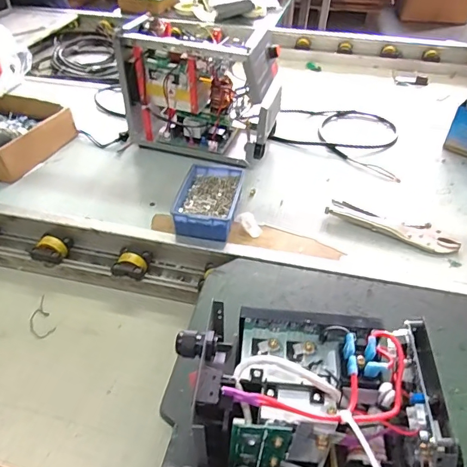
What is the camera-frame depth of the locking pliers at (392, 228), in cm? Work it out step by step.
Edge pixels: (331, 200), (459, 249)
True span parallel to the image plane ≈ 23.3 cm
Apparent span = √((459 - 331)² + (249 - 200)²) = 137 px
Focal length ≈ 410 px
Distance from the camera = focal length · true span / apparent span = 410 · 23.3 / 137 = 69.7 cm
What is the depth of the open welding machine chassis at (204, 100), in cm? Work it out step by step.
Edge pixels: (121, 90), (282, 90)
True span parallel to the image plane ≈ 31.6 cm
Apparent span = 282 - 121 = 161 px
Distance from the camera = focal length · true span / apparent span = 410 · 31.6 / 161 = 80.5 cm
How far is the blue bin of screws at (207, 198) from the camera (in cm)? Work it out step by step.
Edge pixels: (212, 166), (199, 238)
True span parallel to the image plane ≈ 12.8 cm
Apparent span = √((212 - 199)² + (238 - 166)²) = 73 px
Distance from the camera = focal length · true span / apparent span = 410 · 12.8 / 73 = 71.9 cm
